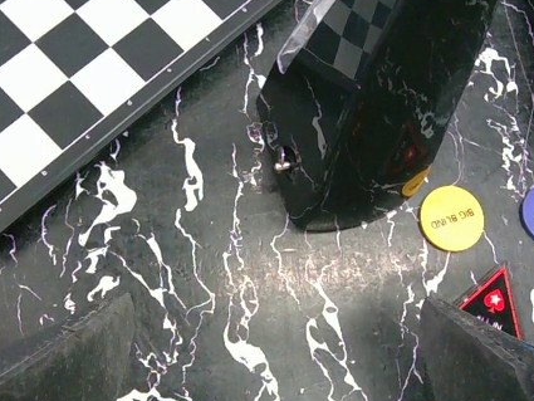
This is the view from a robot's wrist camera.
Q: Give me the direct distance from the chessboard near 24,62 to the black pyramid-shaped box near 368,78. Use mm. Roughly is fine.
A: The direct distance between the chessboard near 24,62 and the black pyramid-shaped box near 368,78 works out to 244 millimeters.
Q: Do you know how wide the yellow button near 451,216 is? Use mm. Roughly is fine.
A: The width across the yellow button near 451,216 works out to 47 millimeters.
Q: From the camera's point of view, is the chessboard near 24,62 or the black pyramid-shaped box near 368,78 farther away?
A: When the black pyramid-shaped box near 368,78 and the chessboard near 24,62 are compared by camera distance, the farther is the chessboard.
Q: So how far away from us is the yellow button near 451,216 in this picture? Use mm. Roughly is fine.
A: From the look of it, the yellow button near 451,216 is 355 millimeters from the camera.
